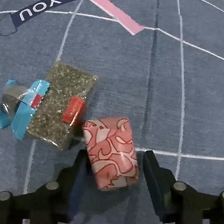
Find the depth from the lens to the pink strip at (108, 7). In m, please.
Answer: 0.164 m
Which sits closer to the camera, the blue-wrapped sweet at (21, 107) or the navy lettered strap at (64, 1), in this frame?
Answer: the blue-wrapped sweet
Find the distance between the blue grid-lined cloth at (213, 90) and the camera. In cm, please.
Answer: 15.9 cm
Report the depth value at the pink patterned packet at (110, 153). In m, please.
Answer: 0.106 m
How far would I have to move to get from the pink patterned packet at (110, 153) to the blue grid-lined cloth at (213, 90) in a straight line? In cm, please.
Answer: 13.5 cm
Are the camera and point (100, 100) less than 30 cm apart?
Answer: yes
